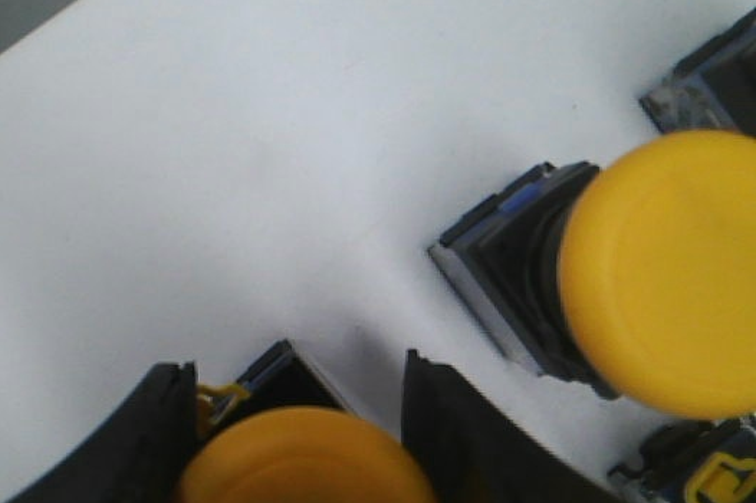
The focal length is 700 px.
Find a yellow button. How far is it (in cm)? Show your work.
Pixel: (658, 245)
Edge pixels: (657, 140), (657, 407)
Span in the image = 407 - 140 = 267 px
Physical span ≈ 3.5 cm
Depth = focal length × physical span / span in the image = 700 × 3.5 / 267 = 9.2 cm
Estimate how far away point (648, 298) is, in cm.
9.0
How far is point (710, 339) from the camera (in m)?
0.091
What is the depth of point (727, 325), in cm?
9.1
